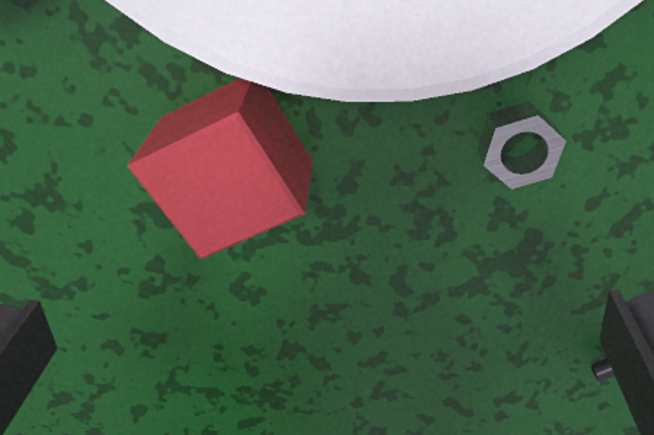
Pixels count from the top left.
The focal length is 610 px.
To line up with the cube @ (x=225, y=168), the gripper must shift left.
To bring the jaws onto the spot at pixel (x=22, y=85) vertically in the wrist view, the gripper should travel 0.3 centimeters up.
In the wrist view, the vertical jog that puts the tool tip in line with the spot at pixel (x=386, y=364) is 9.9 centimeters down.
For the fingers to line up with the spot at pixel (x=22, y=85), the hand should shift 8.6 centimeters to the left.
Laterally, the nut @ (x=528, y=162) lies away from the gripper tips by 4.9 centimeters to the right.
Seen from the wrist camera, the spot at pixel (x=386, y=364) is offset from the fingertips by 1.1 centimeters to the right.
